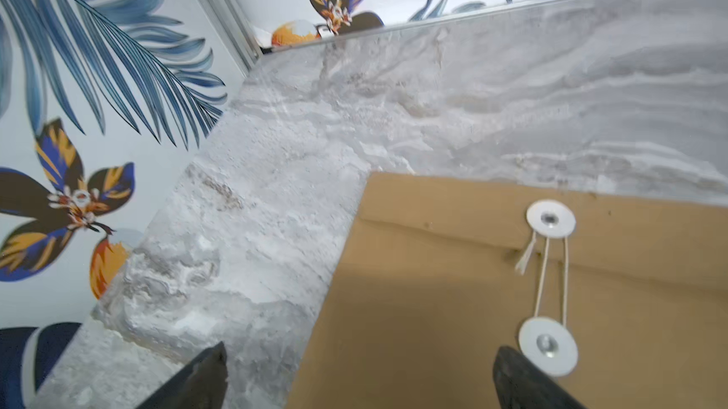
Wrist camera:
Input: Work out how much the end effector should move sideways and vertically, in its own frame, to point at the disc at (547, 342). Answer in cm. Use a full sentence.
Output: To center the disc at (547, 342) on the tool axis, the gripper moves 9.2 centimetres to the right and 3.1 centimetres down.
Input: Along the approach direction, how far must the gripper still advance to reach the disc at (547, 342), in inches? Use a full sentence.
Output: In the pointing direction, the distance still to close between the jaws and the disc at (547, 342) is 1.3 inches.
